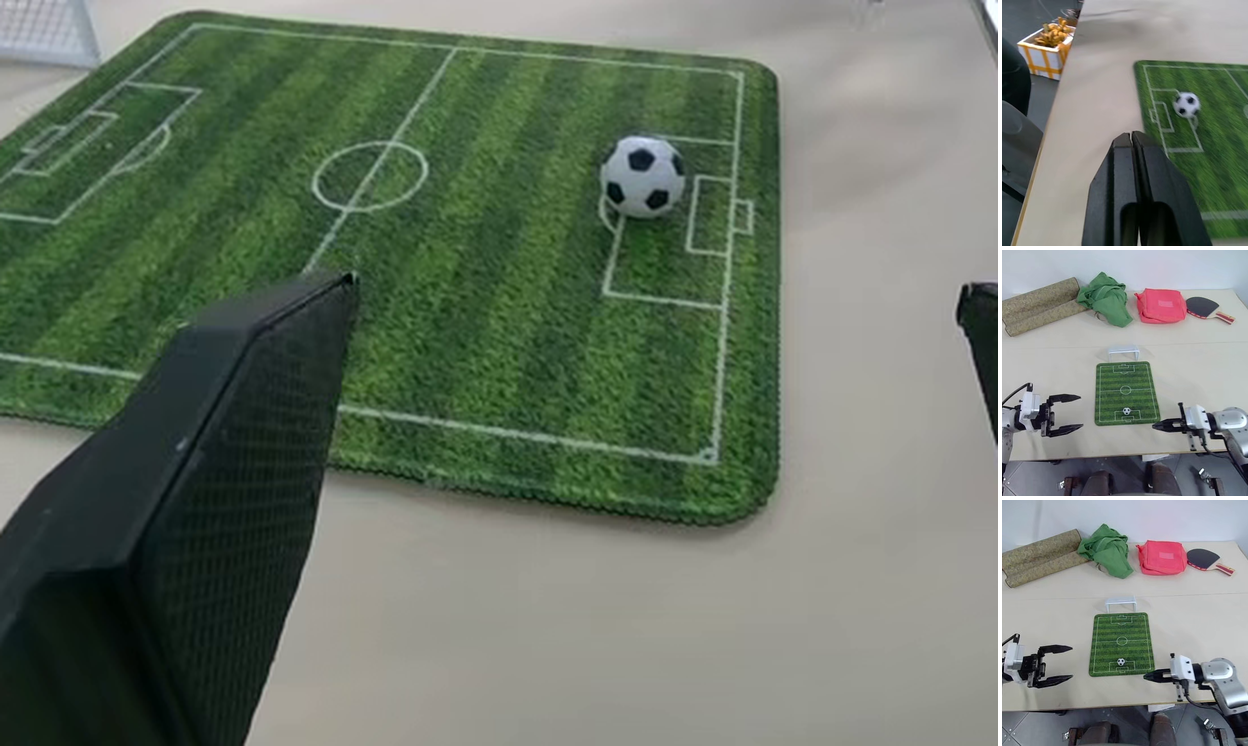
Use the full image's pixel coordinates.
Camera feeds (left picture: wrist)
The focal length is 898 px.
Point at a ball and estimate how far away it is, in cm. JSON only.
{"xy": [643, 177], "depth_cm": 23.7}
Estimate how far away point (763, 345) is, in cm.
21.1
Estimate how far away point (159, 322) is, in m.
0.21
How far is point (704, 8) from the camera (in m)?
0.37
